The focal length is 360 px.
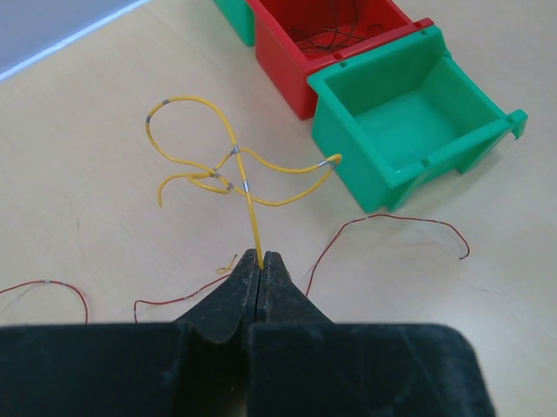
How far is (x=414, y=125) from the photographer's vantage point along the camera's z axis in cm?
37.9

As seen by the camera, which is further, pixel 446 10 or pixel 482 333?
pixel 446 10

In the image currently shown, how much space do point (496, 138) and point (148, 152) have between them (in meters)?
0.315

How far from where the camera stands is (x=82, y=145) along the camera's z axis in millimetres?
357

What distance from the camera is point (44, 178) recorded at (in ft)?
1.115

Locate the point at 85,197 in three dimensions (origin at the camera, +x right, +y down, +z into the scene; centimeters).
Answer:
(-18.0, -1.0, 33.3)

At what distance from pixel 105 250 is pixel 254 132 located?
181 mm

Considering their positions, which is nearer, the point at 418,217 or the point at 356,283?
the point at 356,283

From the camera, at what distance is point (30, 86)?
386 millimetres

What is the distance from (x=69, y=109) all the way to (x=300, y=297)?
382 millimetres

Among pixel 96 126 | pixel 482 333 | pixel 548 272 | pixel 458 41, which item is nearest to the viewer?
pixel 482 333

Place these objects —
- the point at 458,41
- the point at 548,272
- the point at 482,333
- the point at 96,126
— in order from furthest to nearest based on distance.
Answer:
the point at 458,41, the point at 96,126, the point at 548,272, the point at 482,333

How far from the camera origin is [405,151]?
1.197ft

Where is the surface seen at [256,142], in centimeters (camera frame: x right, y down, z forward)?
(-2.2, -6.7, 36.6)

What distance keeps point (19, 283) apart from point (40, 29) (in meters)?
0.274

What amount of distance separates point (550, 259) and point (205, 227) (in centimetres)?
31.4

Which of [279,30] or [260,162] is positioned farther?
[260,162]

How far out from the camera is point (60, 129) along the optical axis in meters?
0.364

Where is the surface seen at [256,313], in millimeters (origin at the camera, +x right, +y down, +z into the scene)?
(-5, 25, 84)

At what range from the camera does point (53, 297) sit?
293 millimetres

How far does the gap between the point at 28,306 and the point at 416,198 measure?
354 mm

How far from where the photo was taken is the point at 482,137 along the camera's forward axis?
0.282 meters

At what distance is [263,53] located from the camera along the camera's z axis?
1.257 feet
